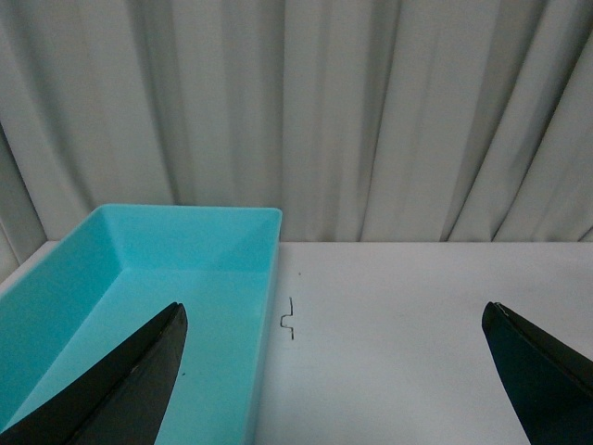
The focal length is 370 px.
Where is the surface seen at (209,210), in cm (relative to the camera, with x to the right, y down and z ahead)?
(-11.1, -2.2, 47.4)

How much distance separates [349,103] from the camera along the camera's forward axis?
46.2 centimetres

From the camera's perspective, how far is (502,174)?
530 millimetres

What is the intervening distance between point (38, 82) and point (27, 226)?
0.220 m

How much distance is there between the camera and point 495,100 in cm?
48.0

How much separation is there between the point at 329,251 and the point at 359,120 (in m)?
0.202

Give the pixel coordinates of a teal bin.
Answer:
(186, 216)

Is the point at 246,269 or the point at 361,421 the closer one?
the point at 361,421

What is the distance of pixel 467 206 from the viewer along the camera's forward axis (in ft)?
1.842

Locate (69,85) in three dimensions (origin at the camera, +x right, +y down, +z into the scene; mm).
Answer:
(-284, -178, 458)

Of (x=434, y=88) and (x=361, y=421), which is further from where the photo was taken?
(x=434, y=88)

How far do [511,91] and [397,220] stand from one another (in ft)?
0.738

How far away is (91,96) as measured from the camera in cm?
46.4

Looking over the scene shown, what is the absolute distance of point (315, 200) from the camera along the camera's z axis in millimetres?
549

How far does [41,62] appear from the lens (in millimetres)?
442

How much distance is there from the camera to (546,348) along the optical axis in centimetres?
8.0

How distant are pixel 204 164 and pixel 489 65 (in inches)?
15.17

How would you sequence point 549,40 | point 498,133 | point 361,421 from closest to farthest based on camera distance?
1. point 361,421
2. point 549,40
3. point 498,133
